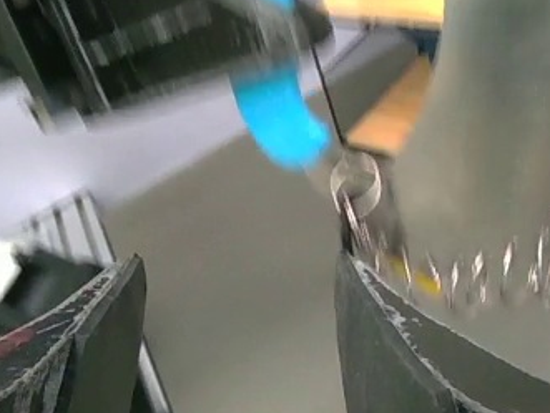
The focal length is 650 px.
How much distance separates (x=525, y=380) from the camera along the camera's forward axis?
85 millimetres

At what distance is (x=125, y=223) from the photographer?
2.400 ft

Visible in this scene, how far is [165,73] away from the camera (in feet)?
0.74

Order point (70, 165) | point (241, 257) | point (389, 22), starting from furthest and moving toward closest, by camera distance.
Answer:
point (70, 165)
point (241, 257)
point (389, 22)

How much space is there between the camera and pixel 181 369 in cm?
55.5

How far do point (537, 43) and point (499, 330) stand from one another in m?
0.36

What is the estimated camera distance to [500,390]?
79 mm

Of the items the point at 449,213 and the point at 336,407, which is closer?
the point at 449,213

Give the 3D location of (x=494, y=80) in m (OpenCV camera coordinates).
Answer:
(0.058, -0.034, 0.173)

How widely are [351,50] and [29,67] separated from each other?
0.65 m

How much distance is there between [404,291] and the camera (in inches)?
8.60

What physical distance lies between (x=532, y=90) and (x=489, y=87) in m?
0.01

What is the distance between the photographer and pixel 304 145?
0.21m

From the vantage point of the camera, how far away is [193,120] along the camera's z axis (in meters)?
0.81

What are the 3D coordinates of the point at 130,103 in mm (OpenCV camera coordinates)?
(-51, -36, 227)

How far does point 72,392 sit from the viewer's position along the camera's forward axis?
88 millimetres

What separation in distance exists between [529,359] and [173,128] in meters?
0.50

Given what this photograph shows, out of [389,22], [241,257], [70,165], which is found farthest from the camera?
[70,165]

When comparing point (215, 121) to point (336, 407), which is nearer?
point (336, 407)

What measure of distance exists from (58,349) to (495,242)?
0.470ft

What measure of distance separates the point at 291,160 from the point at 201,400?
35.8 centimetres

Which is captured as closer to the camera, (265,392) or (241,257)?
(265,392)

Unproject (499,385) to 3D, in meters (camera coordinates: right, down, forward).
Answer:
(0.027, 0.022, 0.081)
